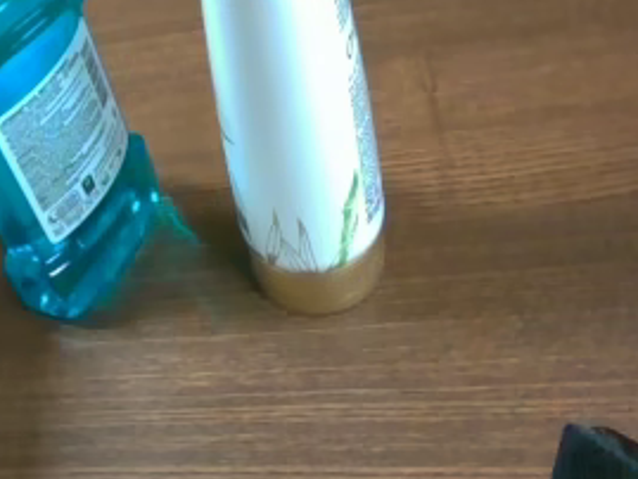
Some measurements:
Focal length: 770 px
* **nearest to cam (the spot at column 117, row 41|the spot at column 264, row 167):** spot at column 264, row 167
* **depth of the spot at column 366, row 174 (metres):** 0.24
* **camera depth of the spot at column 27, row 53 (metres):** 0.21
* **3D distance between the spot at column 126, row 160 and the spot at column 366, row 174 (metres):** 0.09
* **the spot at column 126, row 160 camera distance (metres):** 0.27
* **the spot at column 264, row 167 to the spot at column 27, row 53 dist (metres):** 0.08
